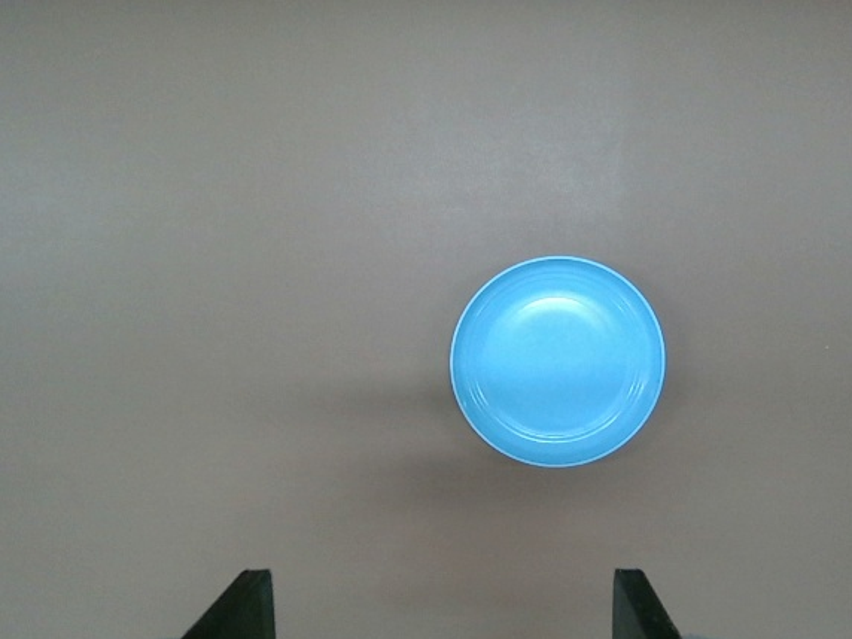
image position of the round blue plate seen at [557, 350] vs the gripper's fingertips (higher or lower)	higher
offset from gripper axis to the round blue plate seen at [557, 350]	8.2 cm to the right; 4.1 cm up
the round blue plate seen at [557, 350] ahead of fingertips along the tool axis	39.0 cm
